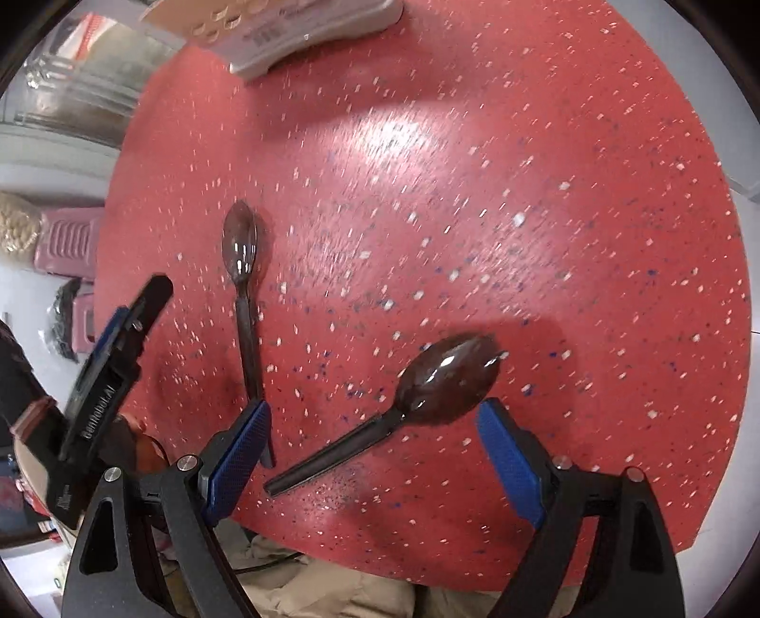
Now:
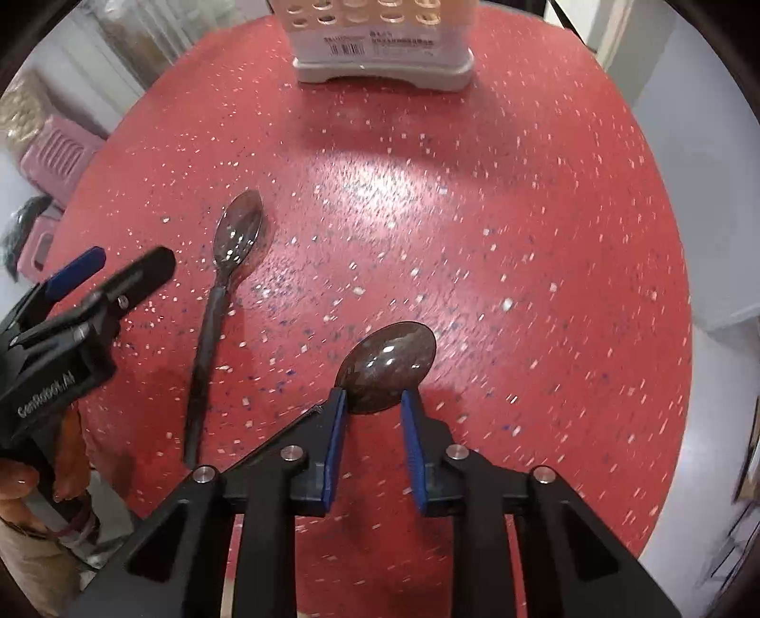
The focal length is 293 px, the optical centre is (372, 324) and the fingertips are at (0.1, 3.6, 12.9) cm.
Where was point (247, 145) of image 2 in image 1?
[222, 161]
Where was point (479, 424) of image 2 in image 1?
[522, 356]
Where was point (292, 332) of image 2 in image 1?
[317, 316]
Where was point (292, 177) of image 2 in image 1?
[270, 172]
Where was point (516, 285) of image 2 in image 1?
[522, 196]
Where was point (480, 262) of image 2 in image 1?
[476, 184]
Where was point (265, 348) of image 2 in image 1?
[298, 339]
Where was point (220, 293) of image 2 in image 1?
[244, 304]
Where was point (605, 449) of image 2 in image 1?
[669, 355]
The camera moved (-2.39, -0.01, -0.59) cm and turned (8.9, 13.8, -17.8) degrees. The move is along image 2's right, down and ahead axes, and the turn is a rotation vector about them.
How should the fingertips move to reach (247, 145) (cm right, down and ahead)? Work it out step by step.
Match in image 1: (222, 161)
Lens distortion: too large to triangulate
Estimated depth ≈ 18.7 cm
Right of the camera ≈ -10.0 cm
Down from the camera ≈ -14.4 cm
Offset = (right, down, depth) - fingertips = (-10.0, -14.4, 18.7) - (0.1, 3.6, 12.9) = (-10.1, -18.0, 5.8) cm
Would closing now pinch that exact spot? no
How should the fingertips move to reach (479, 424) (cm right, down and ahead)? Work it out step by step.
Match in image 1: (522, 356)
Lens distortion: large, but it mostly cancels out here
Corrected for the turn = (522, 356) rotated by (-8.9, -13.8, 17.8) degrees = (424, 431)
Disparity in x = 424 - 479 = -55 px
Pixels from centre = 424 - 372 = 52 px
Depth = (focal length * move right - pixels from centre * move ahead) / disparity = (293 * (-2.39) - 52 * (-0.59)) / (-55) = (-700.27 - (-30.68)) / (-55) = -669.59 / (-55) = 12.2 cm
Right of the camera ≈ 4.9 cm
Down from the camera ≈ 4.5 cm
Offset = (right, down, depth) - fingertips = (4.9, 4.5, 12.2) - (0.1, 3.6, 12.9) = (4.8, 0.9, -0.7) cm
Would closing now pinch that exact spot? maybe
